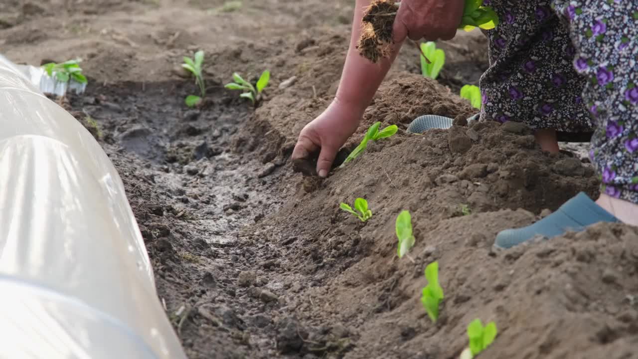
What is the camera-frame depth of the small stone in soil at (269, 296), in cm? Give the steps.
Opposite edges: (260, 291), (276, 300)
Actual size parallel to the image plane ≈ 3.0 cm
Apparent size = sqrt((276 - 260)^2 + (300 - 291)^2) = 18 px
Focal length ≈ 1800 px
Distance from the camera = focal length * actual size / apparent size = 1800 * 3.0 / 18 = 300.0 cm
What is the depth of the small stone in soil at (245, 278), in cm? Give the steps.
Opposite edges: (237, 278), (256, 278)
Actual size parallel to the image plane ≈ 3.2 cm
Apparent size = 256 - 237 = 19 px
Distance from the camera = focal length * actual size / apparent size = 1800 * 3.2 / 19 = 303.2 cm
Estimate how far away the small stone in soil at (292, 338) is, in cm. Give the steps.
Opposite edges: (290, 317), (290, 354)
Actual size parallel to the image plane ≈ 5.7 cm
Apparent size = 354 - 317 = 37 px
Distance from the camera = focal length * actual size / apparent size = 1800 * 5.7 / 37 = 277.3 cm
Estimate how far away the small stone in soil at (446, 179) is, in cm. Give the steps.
Opposite edges: (434, 181), (458, 178)
Actual size parallel to the image plane ≈ 4.0 cm
Apparent size = sqrt((458 - 434)^2 + (181 - 178)^2) = 24 px
Distance from the camera = focal length * actual size / apparent size = 1800 * 4.0 / 24 = 300.0 cm
